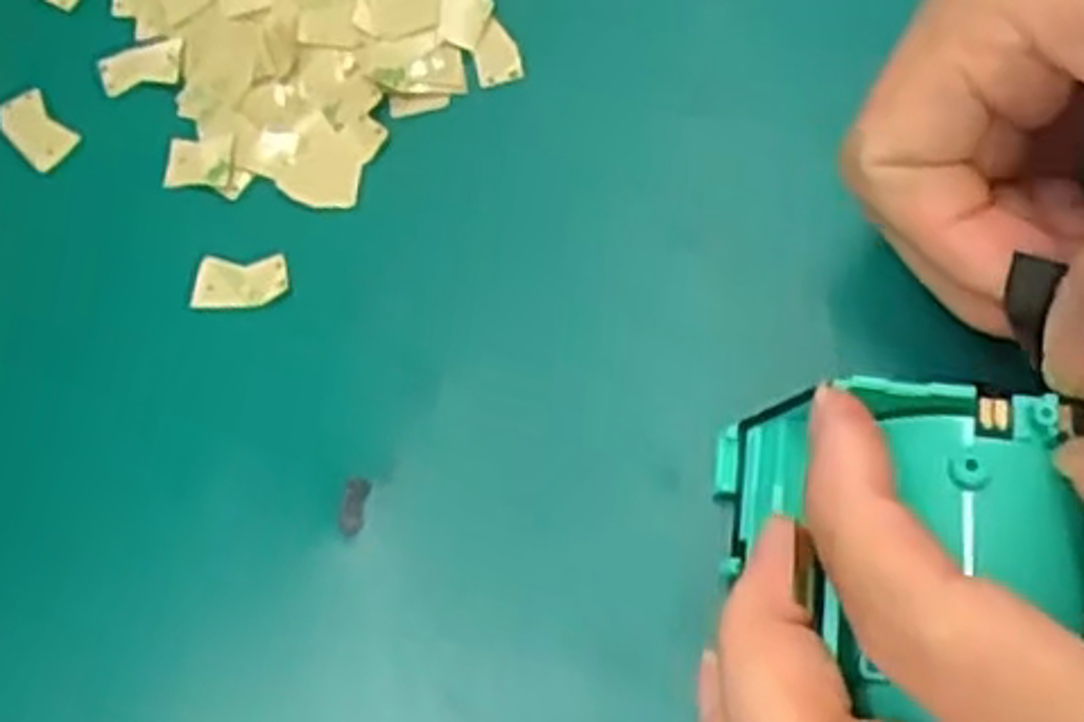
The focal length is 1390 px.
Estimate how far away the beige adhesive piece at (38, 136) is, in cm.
31.5
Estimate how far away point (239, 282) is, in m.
0.30
